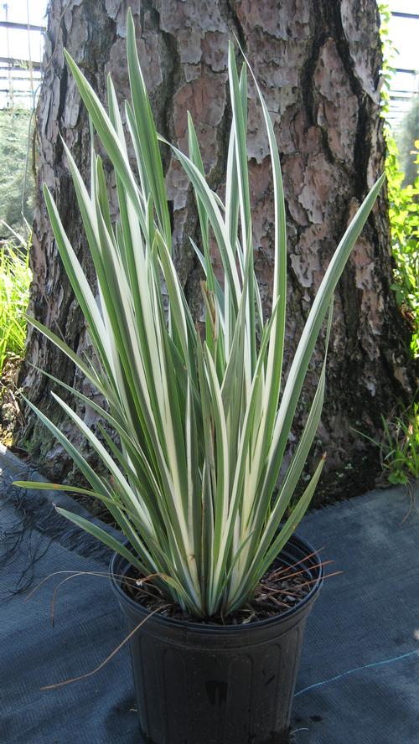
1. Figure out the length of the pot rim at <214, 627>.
Approximately 0.230 metres.
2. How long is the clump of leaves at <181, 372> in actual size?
I'd guess 0.685 metres.
